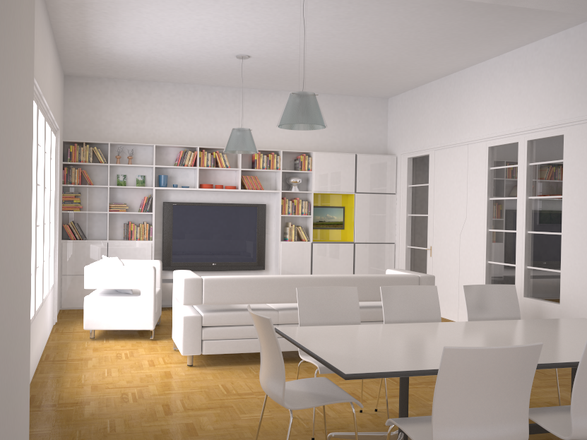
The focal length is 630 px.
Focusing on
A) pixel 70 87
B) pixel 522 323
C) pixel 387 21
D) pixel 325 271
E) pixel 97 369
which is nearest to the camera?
pixel 522 323

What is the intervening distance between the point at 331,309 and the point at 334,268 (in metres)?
5.72

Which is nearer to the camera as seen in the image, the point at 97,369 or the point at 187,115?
the point at 97,369

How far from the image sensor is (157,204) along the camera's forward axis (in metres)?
9.73

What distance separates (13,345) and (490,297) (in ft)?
11.9

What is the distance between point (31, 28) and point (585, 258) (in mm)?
5668

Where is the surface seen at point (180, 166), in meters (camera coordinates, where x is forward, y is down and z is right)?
(9.60, -0.83, -1.74)

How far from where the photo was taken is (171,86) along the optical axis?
985 cm

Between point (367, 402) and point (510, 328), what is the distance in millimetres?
1301

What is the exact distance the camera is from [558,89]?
22.9ft

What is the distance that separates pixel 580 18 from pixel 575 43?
0.33 m

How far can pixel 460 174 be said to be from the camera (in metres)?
8.79

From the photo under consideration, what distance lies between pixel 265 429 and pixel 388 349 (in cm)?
127

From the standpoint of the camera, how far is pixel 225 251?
9976 millimetres

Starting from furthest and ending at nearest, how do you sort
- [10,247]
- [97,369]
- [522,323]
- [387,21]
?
[387,21]
[97,369]
[522,323]
[10,247]

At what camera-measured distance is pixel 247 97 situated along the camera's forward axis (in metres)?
10.2

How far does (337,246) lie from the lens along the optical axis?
10.3 metres

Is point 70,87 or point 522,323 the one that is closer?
point 522,323

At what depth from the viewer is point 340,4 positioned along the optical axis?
610cm

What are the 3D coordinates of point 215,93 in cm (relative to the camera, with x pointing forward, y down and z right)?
(1006, -204, -127)

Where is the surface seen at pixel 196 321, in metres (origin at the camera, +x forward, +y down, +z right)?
(5.81, 0.95, -0.91)

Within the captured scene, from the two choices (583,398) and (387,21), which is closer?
(583,398)

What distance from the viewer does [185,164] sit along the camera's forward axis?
9624 mm
